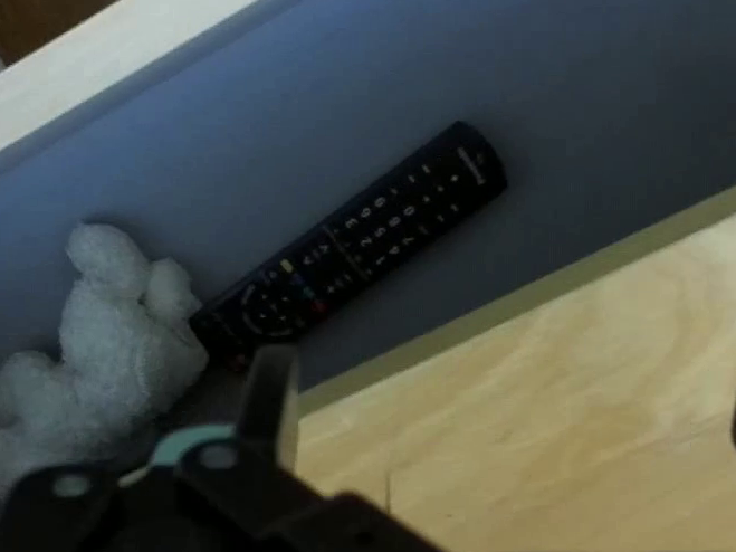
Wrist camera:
The spot at pixel 477,468 has a depth from the camera of 294 millimeters.
Depth comparison of the spot at pixel 647,307 and the spot at pixel 193,448: the farther is the spot at pixel 647,307.
The camera is separated from the spot at pixel 115,538 by 107 millimeters.
The distance between the lens and the spot at pixel 642,435 is 289 millimeters.
The straight-line distance between the spot at pixel 647,307 and the spot at pixel 477,468 is 82 millimeters.
The camera sees the spot at pixel 646,536 at a depth of 305 millimeters.
Measured from the camera, the spot at pixel 353,427 is 288 millimeters away.
